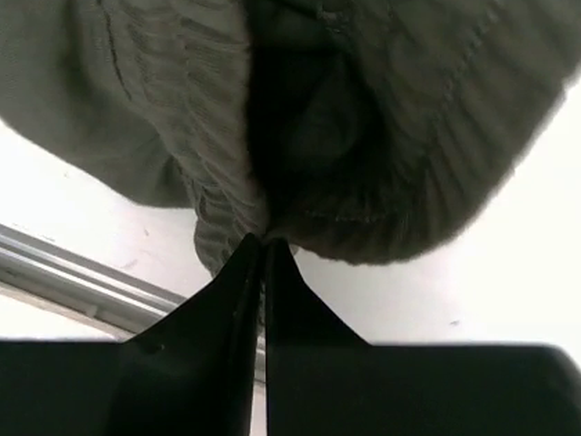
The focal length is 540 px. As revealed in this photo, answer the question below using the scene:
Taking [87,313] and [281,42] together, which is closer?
[281,42]

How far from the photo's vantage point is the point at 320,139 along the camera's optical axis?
164 mm

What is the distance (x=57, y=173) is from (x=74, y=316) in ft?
0.234

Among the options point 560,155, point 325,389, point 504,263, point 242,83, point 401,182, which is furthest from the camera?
point 504,263

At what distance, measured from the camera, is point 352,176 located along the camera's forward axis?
0.165m

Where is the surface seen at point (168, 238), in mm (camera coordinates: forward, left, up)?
(225, 51, -8)

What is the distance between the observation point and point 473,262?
0.216 metres

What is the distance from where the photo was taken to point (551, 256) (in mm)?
210

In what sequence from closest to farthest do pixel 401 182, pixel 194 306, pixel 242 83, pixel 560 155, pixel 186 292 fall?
pixel 194 306, pixel 242 83, pixel 401 182, pixel 560 155, pixel 186 292

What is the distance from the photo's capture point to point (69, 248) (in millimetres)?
233

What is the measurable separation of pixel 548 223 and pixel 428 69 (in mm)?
104

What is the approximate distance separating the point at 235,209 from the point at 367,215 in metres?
0.039

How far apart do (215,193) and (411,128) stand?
2.39 inches

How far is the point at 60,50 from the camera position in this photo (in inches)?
5.96

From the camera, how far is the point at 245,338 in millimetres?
82

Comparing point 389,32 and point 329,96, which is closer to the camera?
point 389,32

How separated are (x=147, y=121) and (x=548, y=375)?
0.151 metres

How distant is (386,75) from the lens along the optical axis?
0.463ft

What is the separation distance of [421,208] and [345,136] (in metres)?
0.031

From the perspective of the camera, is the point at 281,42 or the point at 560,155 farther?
the point at 560,155

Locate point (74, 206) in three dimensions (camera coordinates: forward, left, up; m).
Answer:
(0.222, 0.089, 0.005)

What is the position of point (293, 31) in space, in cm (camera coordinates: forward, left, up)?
(15.8, -0.1, 5.6)

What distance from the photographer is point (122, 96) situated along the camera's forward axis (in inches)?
6.33
